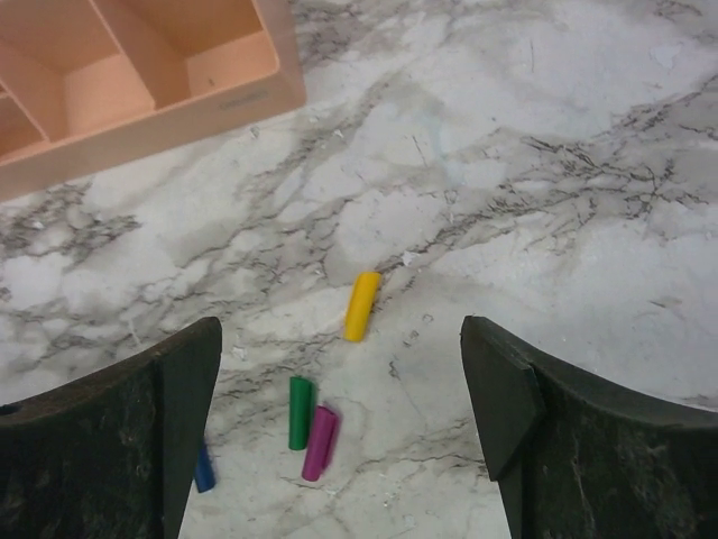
How far is it from the fingertips to the yellow cap near [367, 281]? Answer in cm.
10.7 centimeters.
How far should you strafe to line up with the magenta cap near [320, 446]? Answer in cm.
Left 1.7 centimeters.
How far forward of the tool tip is the green cap near [300, 386], along the tool axis? Answer in cm.
3.2 centimeters.
What left-right shift would put the TCP in line with the green cap near [300, 386]? Answer in cm.
Left 2.8 centimeters.
